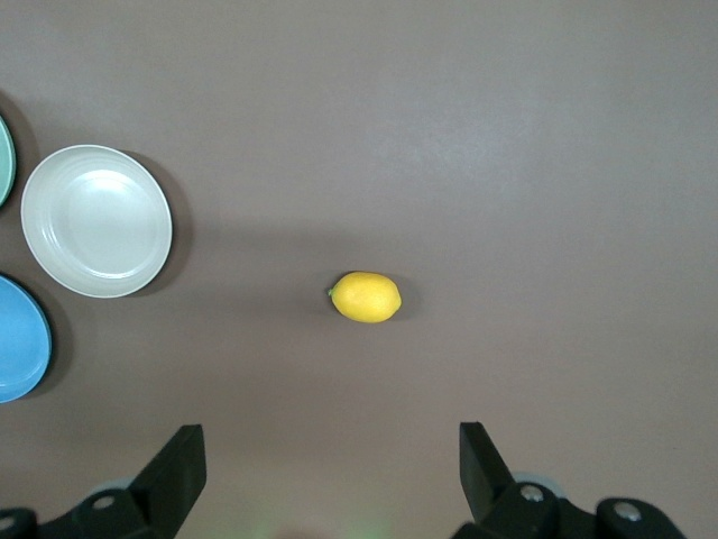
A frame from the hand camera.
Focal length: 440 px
Q1. The lemon at (365, 297): how wide? No need to be exact.
A1. Just about 76 mm.

